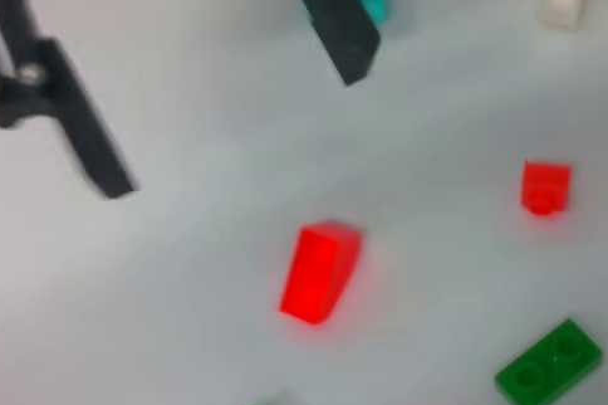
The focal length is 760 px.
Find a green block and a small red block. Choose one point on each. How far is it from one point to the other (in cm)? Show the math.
Green block: at (565, 355), depth ≈ 24.0 cm
Small red block: at (325, 252), depth ≈ 25.9 cm
Offset in the image plane ≈ 8.3 cm
Depth offset = 25.9 - 24.0 = 1.9 cm
Straight-line distance = √(offset in the image plane² + depth offset²) = √(8.3² + 1.9²) = 8.5 cm
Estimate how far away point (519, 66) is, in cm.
29.8
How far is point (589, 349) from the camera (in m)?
0.240
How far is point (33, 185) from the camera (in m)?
0.318
